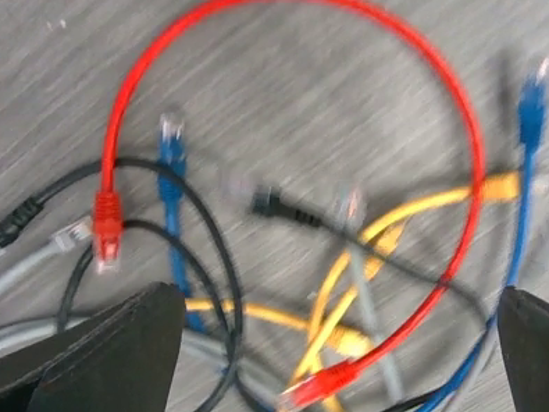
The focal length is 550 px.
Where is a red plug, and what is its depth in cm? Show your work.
Position in the image: (331, 379)
Edge pixels: (280, 405), (359, 366)
Size in pixels = sqrt((359 - 280)^2 + (405 - 366)^2) = 88 px
True size: about 4.7 cm
Distance = focal length * true size / size in pixels = 550 * 4.7 / 88 = 29.4 cm
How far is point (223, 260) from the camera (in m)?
0.286
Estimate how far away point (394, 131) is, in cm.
28.5
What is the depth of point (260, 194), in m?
0.292
